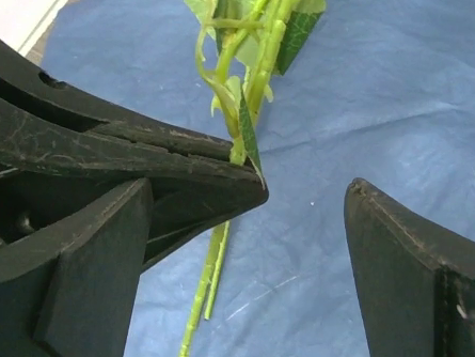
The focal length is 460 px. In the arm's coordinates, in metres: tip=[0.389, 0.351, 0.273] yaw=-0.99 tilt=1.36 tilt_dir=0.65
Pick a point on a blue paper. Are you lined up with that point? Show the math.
Blue paper: pixel (461, 93)
Going straight down, the gripper lands at: (340, 293)
Error right in the image ~ 0.118 m
Error up in the image ~ 0.158 m
Image right, in the arm's axes = (cos(yaw), sin(yaw)) = (cos(-0.99), sin(-0.99)) = (0.549, -0.836)
Image up, in the arm's axes = (-sin(yaw), cos(yaw)) = (0.836, 0.549)
Move = error right * image right + error up * image up = 0.118 * (0.549, -0.836) + 0.158 * (0.836, 0.549) = (0.197, -0.012) m
New position = tip + move = (0.389, 0.351) + (0.197, -0.012) = (0.586, 0.339) m
Distance to move = sqrt(0.197**2 + (-0.012)**2) = 0.197 m
Lined up (within 0.02 m)? 0.197 >= 0.02, so no
